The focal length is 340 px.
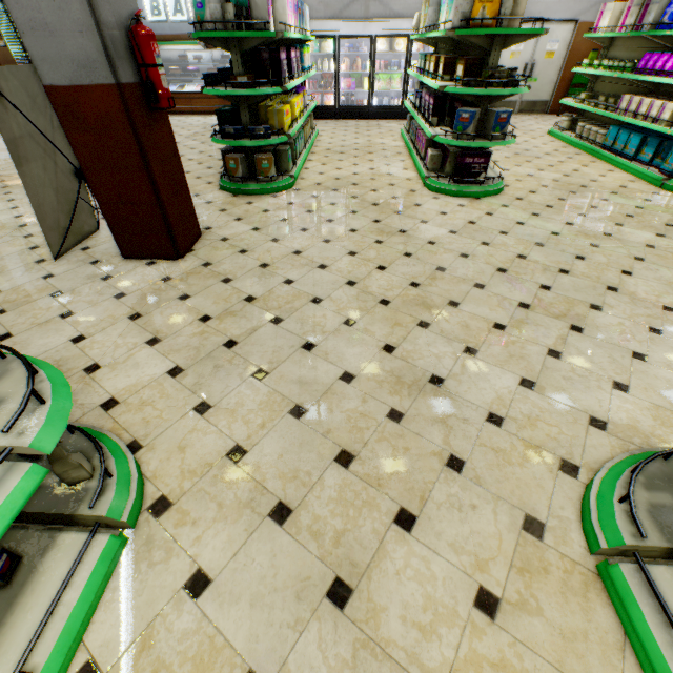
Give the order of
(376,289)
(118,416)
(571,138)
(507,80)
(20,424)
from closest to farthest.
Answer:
(20,424) < (118,416) < (376,289) < (507,80) < (571,138)

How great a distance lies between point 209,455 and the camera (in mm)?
1945

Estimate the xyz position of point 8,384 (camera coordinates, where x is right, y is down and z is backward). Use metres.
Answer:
(-1.35, 0.20, -1.39)

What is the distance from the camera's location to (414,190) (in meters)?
5.43

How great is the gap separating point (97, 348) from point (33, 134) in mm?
2335

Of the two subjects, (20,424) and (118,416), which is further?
(118,416)

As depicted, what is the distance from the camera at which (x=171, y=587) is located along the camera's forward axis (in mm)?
1474

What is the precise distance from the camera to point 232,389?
2318mm

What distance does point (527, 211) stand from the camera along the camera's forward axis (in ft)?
15.5

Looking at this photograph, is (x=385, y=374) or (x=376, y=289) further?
(x=376, y=289)

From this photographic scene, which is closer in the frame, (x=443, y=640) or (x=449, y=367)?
(x=443, y=640)

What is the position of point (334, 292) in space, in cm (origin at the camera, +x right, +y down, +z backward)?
(-2, -42, -321)

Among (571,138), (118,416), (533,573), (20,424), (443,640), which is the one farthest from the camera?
(571,138)

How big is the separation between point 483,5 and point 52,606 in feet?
20.8

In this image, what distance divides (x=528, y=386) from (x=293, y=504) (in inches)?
68.1

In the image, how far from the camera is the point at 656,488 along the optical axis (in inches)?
64.4

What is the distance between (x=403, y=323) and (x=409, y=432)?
3.52ft

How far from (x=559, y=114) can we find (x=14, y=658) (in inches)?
609

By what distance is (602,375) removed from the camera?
239cm

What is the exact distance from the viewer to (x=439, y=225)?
173 inches

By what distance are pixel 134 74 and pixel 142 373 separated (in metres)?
2.54

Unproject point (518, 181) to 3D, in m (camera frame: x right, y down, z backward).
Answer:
(3.12, -2.66, -5.76)

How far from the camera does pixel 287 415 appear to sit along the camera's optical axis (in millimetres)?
2150
